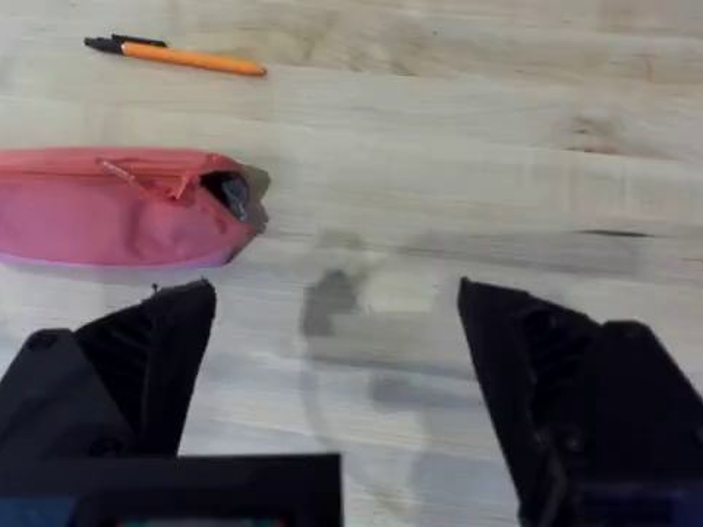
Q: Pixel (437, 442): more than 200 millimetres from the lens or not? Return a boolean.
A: true
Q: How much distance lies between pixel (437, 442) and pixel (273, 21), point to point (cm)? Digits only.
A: 34.8
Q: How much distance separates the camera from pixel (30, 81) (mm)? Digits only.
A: 424
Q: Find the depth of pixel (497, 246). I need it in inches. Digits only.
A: 16.0
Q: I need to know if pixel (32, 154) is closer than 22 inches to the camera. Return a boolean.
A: true
